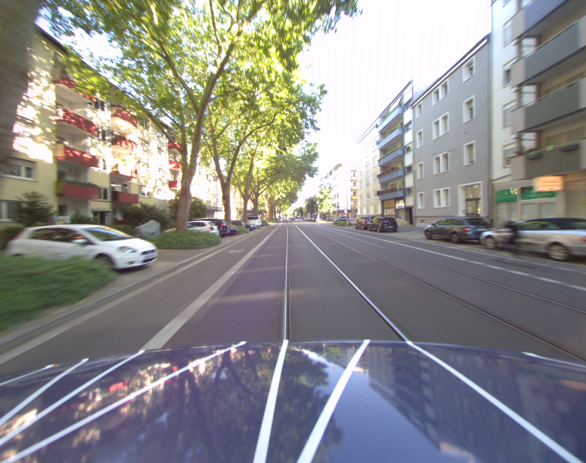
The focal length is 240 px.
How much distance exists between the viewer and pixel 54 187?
16.8 meters

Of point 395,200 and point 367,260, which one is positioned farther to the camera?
point 395,200

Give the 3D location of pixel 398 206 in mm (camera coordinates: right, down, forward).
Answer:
(14444, -3497, 33082)

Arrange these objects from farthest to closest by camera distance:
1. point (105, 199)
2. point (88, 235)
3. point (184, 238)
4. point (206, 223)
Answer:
point (105, 199) > point (206, 223) > point (184, 238) > point (88, 235)

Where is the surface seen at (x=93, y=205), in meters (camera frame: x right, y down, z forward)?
(-17.51, -2.30, 20.41)

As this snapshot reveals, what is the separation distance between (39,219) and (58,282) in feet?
43.3

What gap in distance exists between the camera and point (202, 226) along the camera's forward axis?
17076 mm

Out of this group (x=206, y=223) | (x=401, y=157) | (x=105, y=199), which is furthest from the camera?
(x=401, y=157)

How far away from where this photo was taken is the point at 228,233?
1985 cm

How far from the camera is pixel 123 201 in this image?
75.9ft

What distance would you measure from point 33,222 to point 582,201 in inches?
1166

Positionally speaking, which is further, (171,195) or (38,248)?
(171,195)

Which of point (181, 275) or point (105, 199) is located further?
point (105, 199)

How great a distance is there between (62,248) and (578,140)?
2287 cm

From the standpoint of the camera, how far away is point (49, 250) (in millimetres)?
6709

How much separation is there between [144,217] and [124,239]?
1680 centimetres

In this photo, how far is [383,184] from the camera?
38253 mm

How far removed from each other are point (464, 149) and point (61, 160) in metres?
31.5

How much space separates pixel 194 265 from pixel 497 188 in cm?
2078

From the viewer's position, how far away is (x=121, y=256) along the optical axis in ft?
22.1

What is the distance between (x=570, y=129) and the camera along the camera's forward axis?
509 inches

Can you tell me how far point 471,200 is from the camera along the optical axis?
21052 mm

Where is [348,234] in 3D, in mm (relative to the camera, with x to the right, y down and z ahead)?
(4658, 222, 20500)
